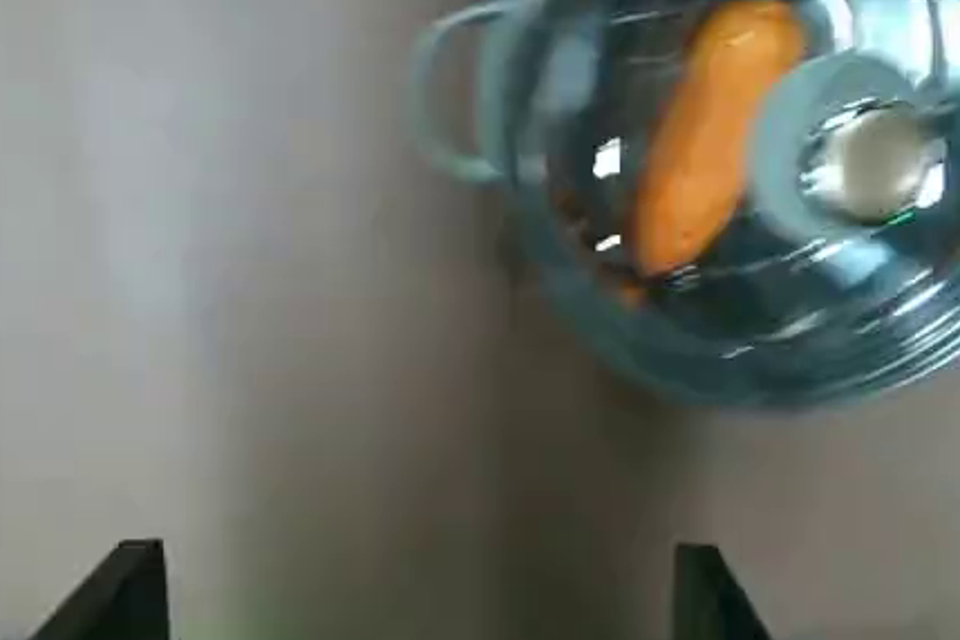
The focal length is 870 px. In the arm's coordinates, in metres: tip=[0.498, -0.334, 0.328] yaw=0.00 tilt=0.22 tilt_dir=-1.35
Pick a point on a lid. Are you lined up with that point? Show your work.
Lid: at (813, 99)
Spot straight below the gripper: (434, 161)
Offset right in the image ~ 0.125 m
Offset up in the image ~ 0.058 m
Image right, in the arm's axes = (cos(yaw), sin(yaw)) = (cos(0.00), sin(0.00)) = (1.000, 0.000)
Image up, in the arm's axes = (-sin(yaw), cos(yaw)) = (0.000, 1.000)
Move = offset right * image right + offset up * image up = 0.125 * (1.000, 0.000) + 0.058 * (0.000, 1.000) = (0.125, 0.058) m
Target = tip + move = (0.498, -0.334) + (0.125, 0.058) = (0.623, -0.276) m
Length of the move = sqrt(0.125**2 + 0.058**2) = 0.138 m
Lined up (within 0.02 m)? 0.138 >= 0.02, so no
